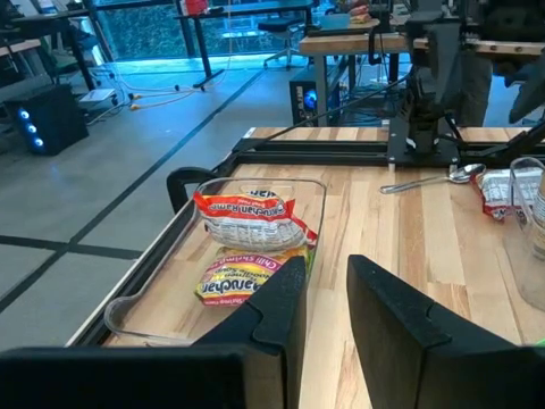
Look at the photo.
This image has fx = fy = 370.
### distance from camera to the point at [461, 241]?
That's 0.49 m.

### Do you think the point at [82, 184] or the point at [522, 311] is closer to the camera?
It looks like the point at [522, 311] is nearer.

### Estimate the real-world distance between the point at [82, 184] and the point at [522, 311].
2.91 m

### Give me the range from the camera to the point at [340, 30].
Roughly 1.89 m.

